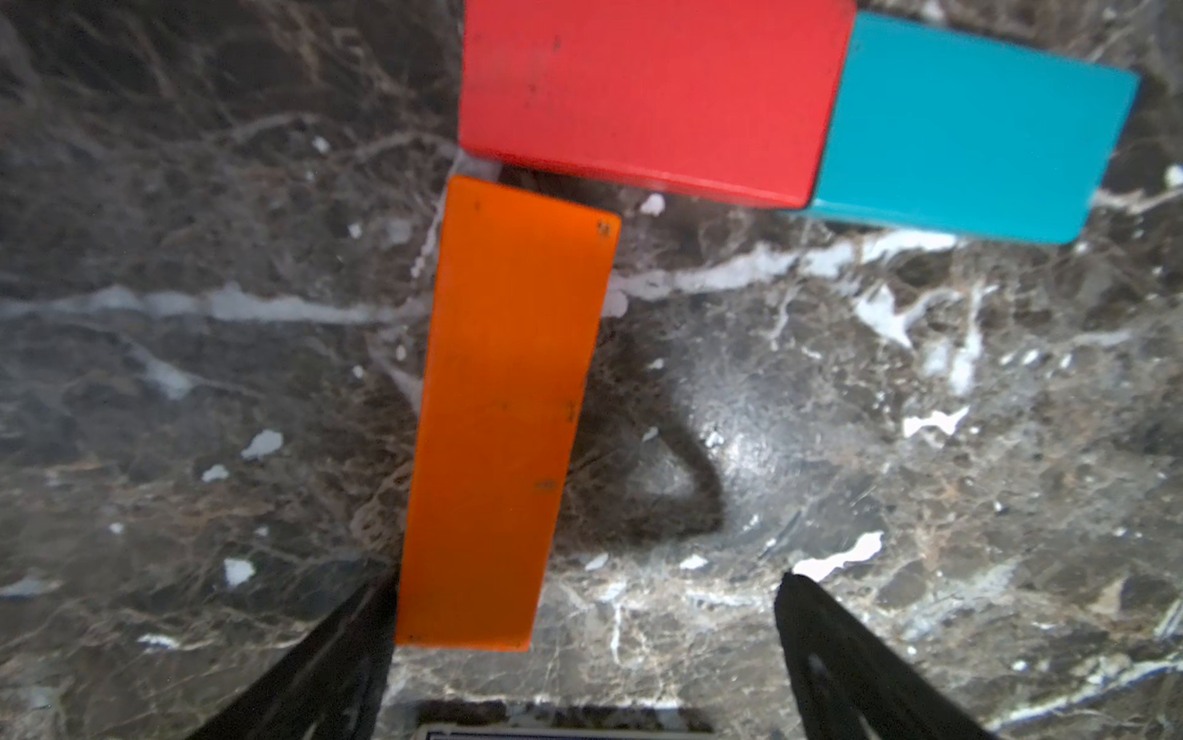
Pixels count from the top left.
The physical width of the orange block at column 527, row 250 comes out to 2.8 centimeters.
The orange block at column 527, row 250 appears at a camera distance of 6.9 centimeters.
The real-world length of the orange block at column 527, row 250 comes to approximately 8.8 centimeters.
